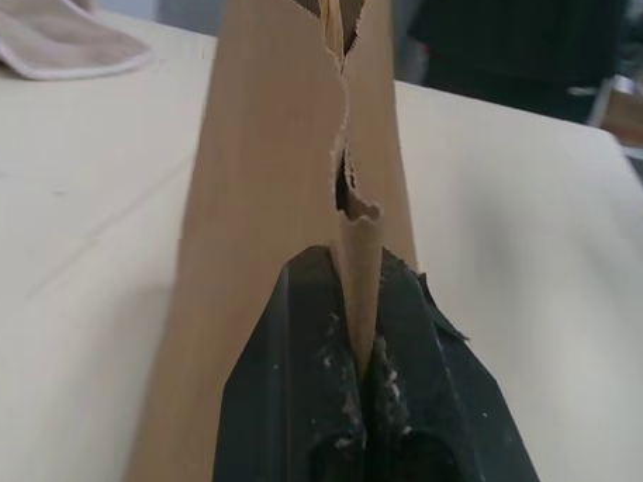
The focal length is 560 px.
From the camera, how far is pixel (595, 315) in m? Format: JSON Answer: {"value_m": 0.364}
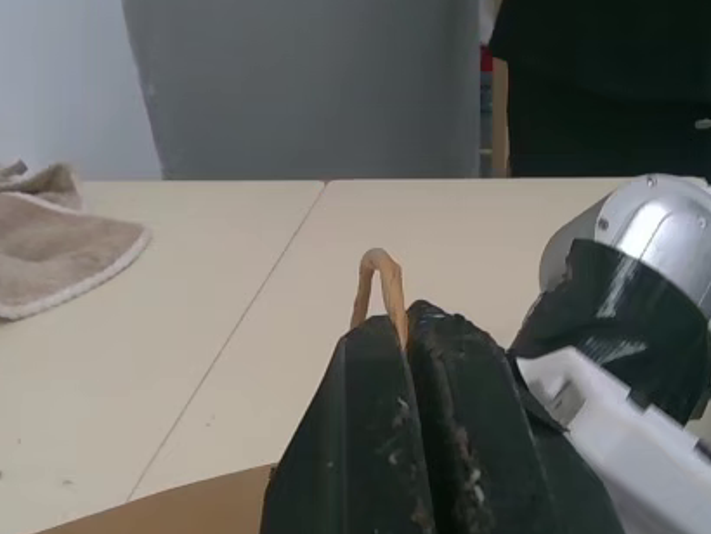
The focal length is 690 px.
From the camera, how far is pixel (87, 323) in m? Format: JSON Answer: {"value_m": 0.551}
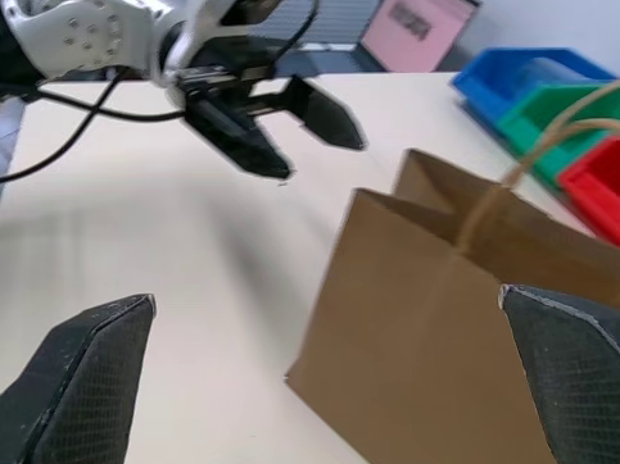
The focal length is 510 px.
From the camera, how far is pixel (429, 318) in m? Format: JSON Answer: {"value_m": 0.221}
